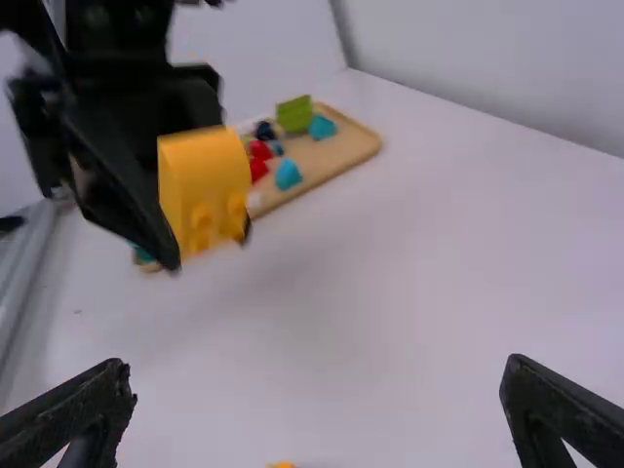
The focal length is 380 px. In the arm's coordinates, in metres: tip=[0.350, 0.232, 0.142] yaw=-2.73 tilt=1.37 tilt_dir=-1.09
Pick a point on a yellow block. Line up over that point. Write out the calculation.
Yellow block: at (202, 171)
Where the gripper would land: below the picture
Gap right in the picture: about -0.035 m
Gap up in the picture: about 0.075 m
Picture right, in the arm's axes = (cos(yaw), sin(yaw)) = (cos(-2.73), sin(-2.73)) = (-0.916, -0.400)
Picture up, in the arm's axes = (-sin(yaw), cos(yaw)) = (0.400, -0.916)
Move = gap right * picture right + gap up * picture up = -0.035 * (-0.916, -0.400) + 0.075 * (0.400, -0.916) = (0.062, -0.055) m
Goal = tip + move = (0.350, 0.232) + (0.062, -0.055) = (0.412, 0.177) m
Length of the move = sqrt(0.062^2 + (-0.055)^2) = 0.083 m
Lined up before moving (within 0.02 m)? 0.083 >= 0.02, so no
